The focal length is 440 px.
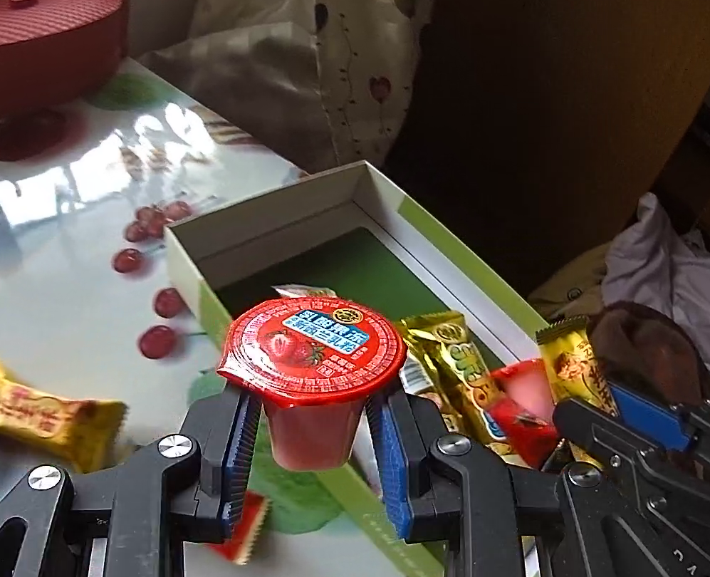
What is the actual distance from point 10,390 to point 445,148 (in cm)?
93.0

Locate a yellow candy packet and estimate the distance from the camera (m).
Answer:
(42, 412), 0.140 m

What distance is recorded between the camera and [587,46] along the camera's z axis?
0.650 meters

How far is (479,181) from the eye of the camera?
933mm

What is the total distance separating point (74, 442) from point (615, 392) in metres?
0.232

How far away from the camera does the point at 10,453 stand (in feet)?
0.456

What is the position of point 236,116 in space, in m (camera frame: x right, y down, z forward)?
(-0.165, -0.243, 0.569)

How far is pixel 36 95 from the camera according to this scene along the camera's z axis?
0.275 meters

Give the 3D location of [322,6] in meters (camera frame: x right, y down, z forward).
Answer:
(-0.036, -0.389, 0.513)

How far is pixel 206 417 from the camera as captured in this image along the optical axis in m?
0.090

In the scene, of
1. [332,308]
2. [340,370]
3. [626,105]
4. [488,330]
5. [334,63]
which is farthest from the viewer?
[626,105]

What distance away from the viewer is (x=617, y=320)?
68.1 centimetres

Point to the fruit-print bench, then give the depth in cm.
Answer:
(28, 213), 22.0 cm

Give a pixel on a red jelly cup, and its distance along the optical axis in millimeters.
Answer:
(313, 385), 98 millimeters

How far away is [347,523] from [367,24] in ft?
2.022

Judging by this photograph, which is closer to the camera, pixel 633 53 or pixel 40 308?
pixel 40 308

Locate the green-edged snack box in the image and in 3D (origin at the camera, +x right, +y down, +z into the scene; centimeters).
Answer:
(283, 229), at (-4.5, -3.7, 27.0)

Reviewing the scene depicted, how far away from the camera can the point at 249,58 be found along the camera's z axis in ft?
1.763

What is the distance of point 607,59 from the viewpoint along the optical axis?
64.2 centimetres

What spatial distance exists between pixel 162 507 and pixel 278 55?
2.008 ft

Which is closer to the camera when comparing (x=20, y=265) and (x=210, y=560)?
(x=210, y=560)
